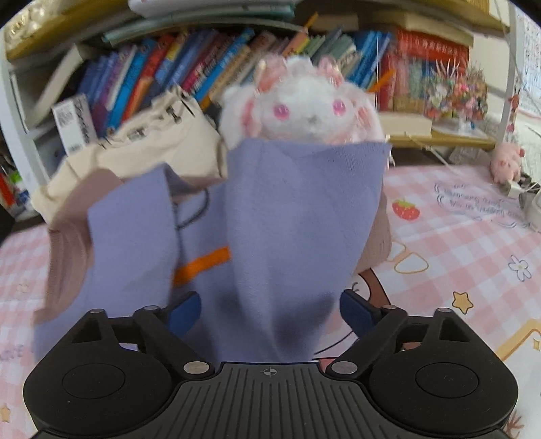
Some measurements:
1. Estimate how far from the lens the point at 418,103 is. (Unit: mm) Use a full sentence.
Measured from the camera, the point at 418,103 is 367 mm away.
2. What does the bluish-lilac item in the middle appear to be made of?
Soft fabric
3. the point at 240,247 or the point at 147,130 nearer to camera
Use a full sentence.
Of the point at 240,247 and the point at 147,130, the camera is closer to the point at 240,247.
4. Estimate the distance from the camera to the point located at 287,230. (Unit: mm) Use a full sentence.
In camera coordinates, the point located at 287,230 has a depth of 178 mm.
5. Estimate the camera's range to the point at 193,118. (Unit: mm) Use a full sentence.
In camera coordinates, the point at 193,118 has a depth of 316 mm.
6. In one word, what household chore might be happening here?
Folding
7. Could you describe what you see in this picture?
A bluish-lilac piece of cloth is held up by two black grippers in front of a bed or similar surface covered in pale pink printed fabric. Behind it are more folded or crumpled cloths, a fluffy pink and white plush toy, and shelves packed with colorful books. A small pink toy sits off to the right.
